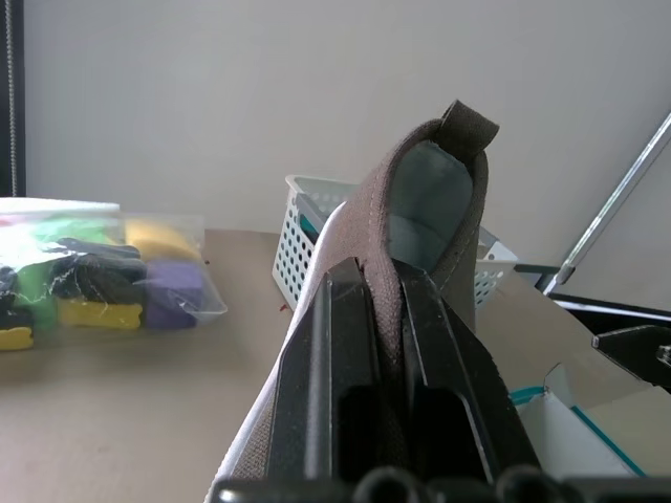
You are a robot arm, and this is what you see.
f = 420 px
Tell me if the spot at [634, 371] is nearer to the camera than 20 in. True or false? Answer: true
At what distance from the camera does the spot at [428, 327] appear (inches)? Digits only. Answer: 2.6
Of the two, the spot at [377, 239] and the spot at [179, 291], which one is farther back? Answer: spot at [179, 291]
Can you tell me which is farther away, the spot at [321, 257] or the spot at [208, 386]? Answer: spot at [208, 386]
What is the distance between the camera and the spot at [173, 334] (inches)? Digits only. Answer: 15.4
